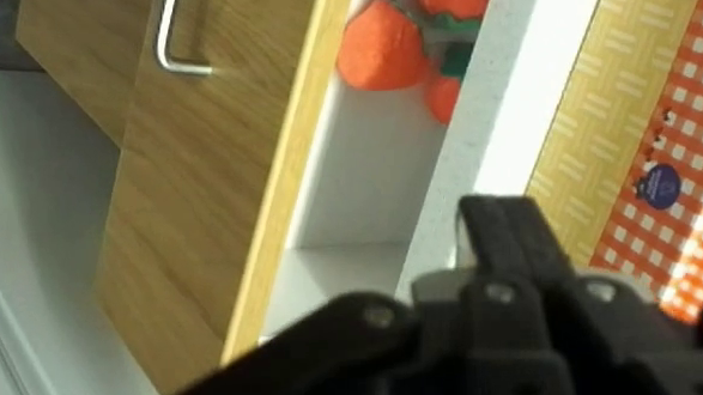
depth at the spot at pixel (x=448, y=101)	58.4 centimetres
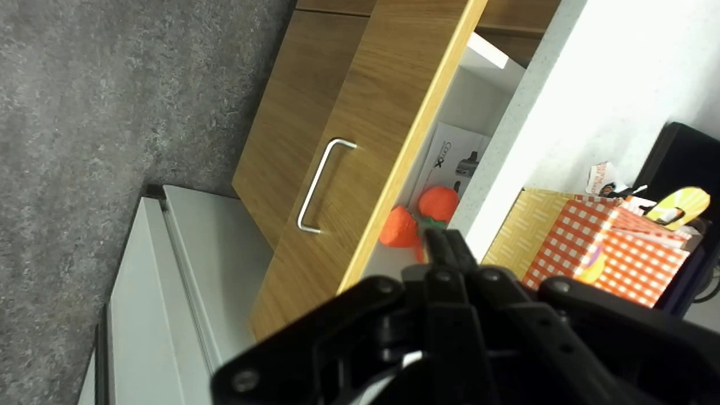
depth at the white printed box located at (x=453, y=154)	58.0 centimetres
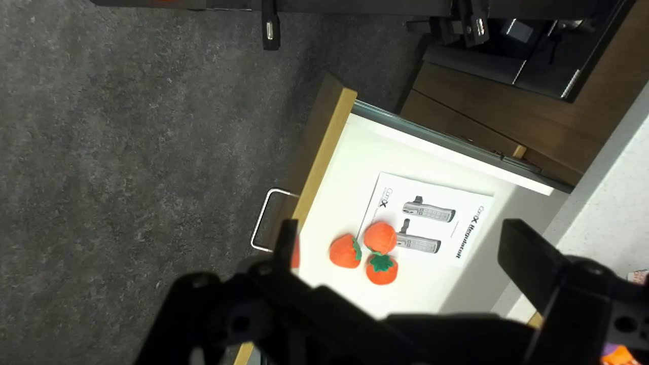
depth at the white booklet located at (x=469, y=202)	63.5 centimetres
